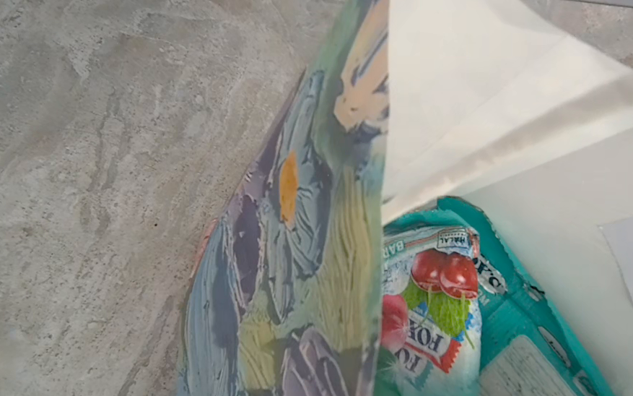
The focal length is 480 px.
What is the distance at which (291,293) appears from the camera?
4.69 inches

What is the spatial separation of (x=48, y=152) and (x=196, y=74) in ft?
0.376

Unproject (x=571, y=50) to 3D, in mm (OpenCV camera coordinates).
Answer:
(86, -46, 156)

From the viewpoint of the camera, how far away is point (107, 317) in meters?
0.321

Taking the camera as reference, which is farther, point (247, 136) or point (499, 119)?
point (247, 136)

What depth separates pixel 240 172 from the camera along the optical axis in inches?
14.82

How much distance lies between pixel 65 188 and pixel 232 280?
21.5 centimetres

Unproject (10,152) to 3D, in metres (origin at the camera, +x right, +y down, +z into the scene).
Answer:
(-0.195, -0.027, 0.334)

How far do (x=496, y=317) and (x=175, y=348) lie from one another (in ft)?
0.678

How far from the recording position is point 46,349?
0.306m

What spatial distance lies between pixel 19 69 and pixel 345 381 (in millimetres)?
350

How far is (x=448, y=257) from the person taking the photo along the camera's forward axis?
221 mm

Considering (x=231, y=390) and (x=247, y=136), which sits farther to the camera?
(x=247, y=136)

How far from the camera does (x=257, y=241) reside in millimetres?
148

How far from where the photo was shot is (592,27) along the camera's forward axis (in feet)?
1.871

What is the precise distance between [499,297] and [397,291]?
0.052 m

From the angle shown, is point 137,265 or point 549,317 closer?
point 549,317

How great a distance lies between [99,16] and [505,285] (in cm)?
33.7

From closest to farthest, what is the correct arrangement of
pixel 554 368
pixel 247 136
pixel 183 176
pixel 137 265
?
pixel 554 368 → pixel 137 265 → pixel 183 176 → pixel 247 136

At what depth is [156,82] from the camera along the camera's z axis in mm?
377

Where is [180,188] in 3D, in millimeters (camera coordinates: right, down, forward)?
(-95, -6, 359)

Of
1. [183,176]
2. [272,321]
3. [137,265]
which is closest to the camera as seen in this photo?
[272,321]

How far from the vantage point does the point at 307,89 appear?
0.408ft
